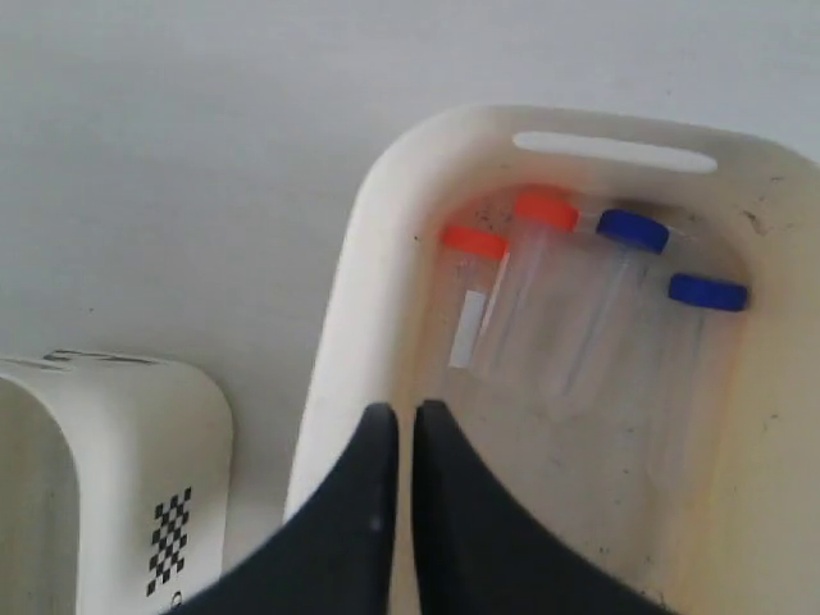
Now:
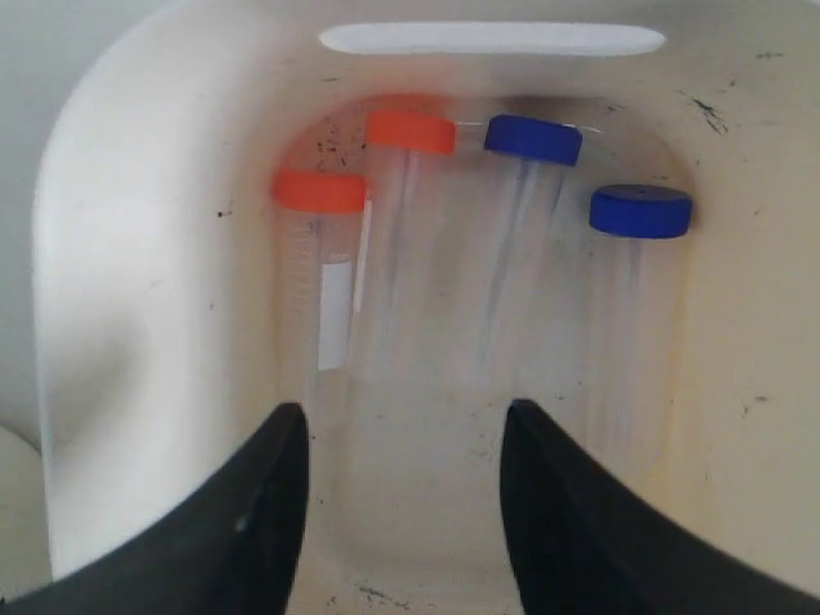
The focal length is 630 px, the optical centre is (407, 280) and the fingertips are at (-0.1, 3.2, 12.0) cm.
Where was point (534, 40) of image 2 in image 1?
[639, 151]
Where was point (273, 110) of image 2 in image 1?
[462, 180]
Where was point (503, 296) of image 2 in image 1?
[594, 343]
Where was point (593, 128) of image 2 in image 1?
[678, 229]
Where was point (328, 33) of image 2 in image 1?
[519, 134]
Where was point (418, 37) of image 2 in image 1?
[570, 141]
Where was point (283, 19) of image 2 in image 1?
[499, 122]
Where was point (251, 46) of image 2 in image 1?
[475, 135]
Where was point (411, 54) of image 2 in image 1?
[562, 153]
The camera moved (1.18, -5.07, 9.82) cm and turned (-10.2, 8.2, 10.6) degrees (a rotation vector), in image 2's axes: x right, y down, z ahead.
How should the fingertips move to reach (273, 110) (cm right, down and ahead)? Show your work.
In image 1: (462, 180)
Lens distortion: small
Without the rotation = (462, 180) rotated by (10.2, -8.2, -10.6) degrees = (341, 60)
Disparity in x = 341 - 273 = 68 px
Pixels from centre = 341 - 407 = -66 px
Depth = (focal length · move right - pixels from centre · move ahead) / disparity = (630 · 1.18 - (-66) · 9.82) / 68 = (743.4 - (-648.12)) / 68 = 1391.52 / 68 = 20.5 cm
Right of the camera = (x - centre x) · depth / focal length = (273 - 407) · 20.5 / 630 = -4.4 cm
Down from the camera = (y - centre y) · depth / focal length = (110 - 280) · 20.5 / 630 = -5.5 cm
Offset = (right, down, depth) - fingertips = (-4.4, -5.5, 20.5) - (-0.1, 3.2, 12.0) = (-4.3, -8.7, 8.5) cm
Between the fingers? no
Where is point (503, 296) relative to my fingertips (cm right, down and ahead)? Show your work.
In image 1: (594, 343)
Lens distortion: small
Without the rotation = (594, 343) rotated by (10.2, -8.2, -10.6) degrees = (498, 204)
Disparity in y = 204 - 296 = -92 px
Pixels from centre = 204 - 280 = -76 px
Depth = (focal length · move down - pixels from centre · move ahead) / disparity = (630 · (-5.07) - (-76) · 9.82) / (-92) = (-3194.1 - (-746.32)) / (-92) = -2447.78 / (-92) = 26.6 cm
Right of the camera = (x - centre x) · depth / focal length = (503 - 407) · 26.6 / 630 = 4.1 cm
Down from the camera = (y - centre y) · depth / focal length = (296 - 280) · 26.6 / 630 = 0.7 cm
Offset = (right, down, depth) - fingertips = (4.1, 0.7, 26.6) - (-0.1, 3.2, 12.0) = (4.2, -2.5, 14.6) cm
Between the fingers? no
